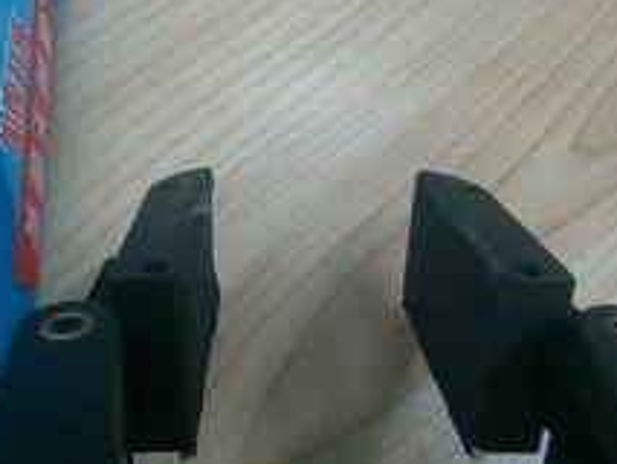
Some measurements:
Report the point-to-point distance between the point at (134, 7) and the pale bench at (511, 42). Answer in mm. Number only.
88
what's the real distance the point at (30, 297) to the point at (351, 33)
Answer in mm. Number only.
93
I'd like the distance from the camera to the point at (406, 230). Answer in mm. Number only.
122
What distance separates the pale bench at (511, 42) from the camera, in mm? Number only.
144
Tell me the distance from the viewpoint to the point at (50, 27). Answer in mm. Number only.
108
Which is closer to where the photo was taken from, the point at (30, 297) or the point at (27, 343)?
point at (27, 343)
